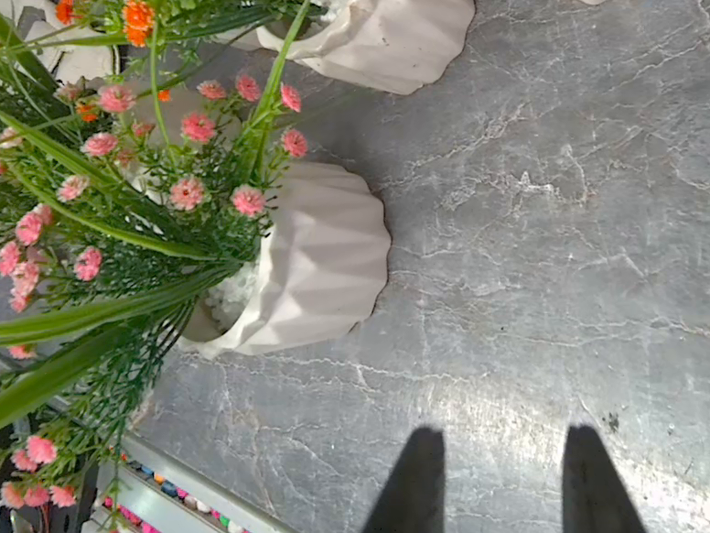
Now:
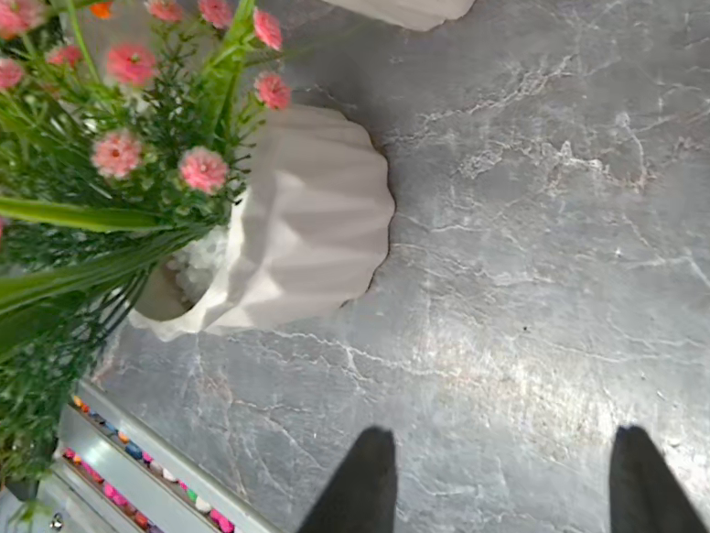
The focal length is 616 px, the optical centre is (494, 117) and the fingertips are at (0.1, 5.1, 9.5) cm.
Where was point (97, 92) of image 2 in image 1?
[168, 151]
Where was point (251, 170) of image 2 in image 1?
[277, 208]
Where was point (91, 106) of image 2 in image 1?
[160, 164]
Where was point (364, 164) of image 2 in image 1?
[364, 206]
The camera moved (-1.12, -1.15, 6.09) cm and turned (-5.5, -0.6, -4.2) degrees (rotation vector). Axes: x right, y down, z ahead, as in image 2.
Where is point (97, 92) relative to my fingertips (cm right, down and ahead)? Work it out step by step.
In image 1: (168, 151)
Lens distortion: small
Without the rotation = (168, 151) rotated by (5.5, 0.6, 4.2) degrees = (176, 68)
Shift in x = 176 − 97 = 79 px
Pixels from centre = 176 − 494 = -318 px
Depth = (focal length × move right − pixels from centre × move ahead) ÷ shift = (616 × (-1.12) − (-318) × 6.09) ÷ 79 = (-689.92 − (-1936.62)) ÷ 79 = 1246.7 ÷ 79 = 15.8 cm
Right of the camera = (x − centre x) × depth ÷ focal length = (97 − 494) × 15.8 ÷ 616 = -10.2 cm
Down from the camera = (y − centre y) × depth ÷ focal length = (92 − 117) × 15.8 ÷ 616 = -0.6 cm
Offset = (right, down, depth) − fingertips = (-10.2, -0.6, 15.8) − (0.1, 5.1, 9.5) = (-10.3, -5.7, 6.3) cm
Would closing now pinch that exact spot? no
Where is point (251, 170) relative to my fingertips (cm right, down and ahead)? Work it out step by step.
In image 1: (277, 208)
Lens distortion: small
Without the rotation = (277, 208) rotated by (5.5, 0.6, 4.2) degrees = (282, 132)
Shift in y = 132 − 170 = -38 px
Pixels from centre = 132 − 117 = 15 px
Depth = (focal length × move down − pixels from centre × move ahead) ÷ shift = (616 × (-1.15) − 15 × 6.09) ÷ (-38) = (-708.4 − 91.35) ÷ (-38) = -799.75 ÷ (-38) = 21.0 cm
Right of the camera = (x − centre x) × depth ÷ focal length = (251 − 494) × 21.0 ÷ 616 = -8.3 cm
Down from the camera = (y − centre y) × depth ÷ focal length = (170 − 117) × 21.0 ÷ 616 = 1.8 cm
Offset = (right, down, depth) − fingertips = (-8.3, 1.8, 21.0) − (0.1, 5.1, 9.5) = (-8.4, -3.3, 11.5) cm
Would closing now pinch that exact spot? no
